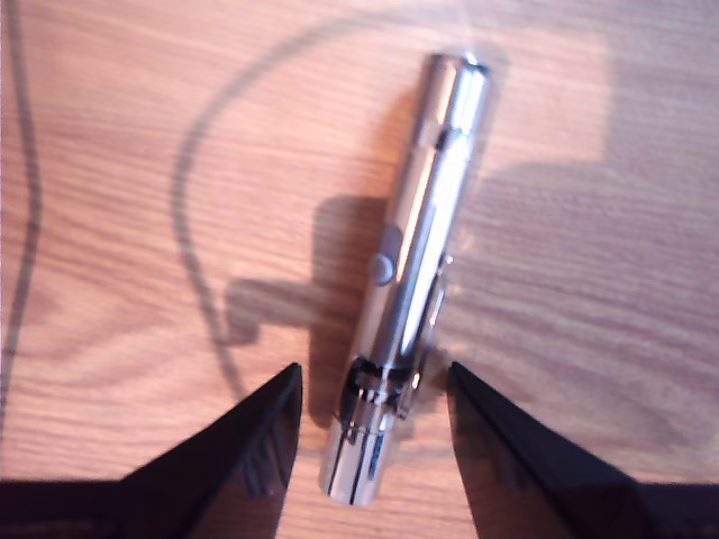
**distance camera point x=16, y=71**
Roughly 141 mm.

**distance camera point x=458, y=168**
Roughly 116 mm.

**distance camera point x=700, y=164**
Roughly 118 mm.

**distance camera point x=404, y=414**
Roughly 133 mm.

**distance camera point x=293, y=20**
Roughly 126 mm.

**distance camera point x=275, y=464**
Roughly 104 mm.

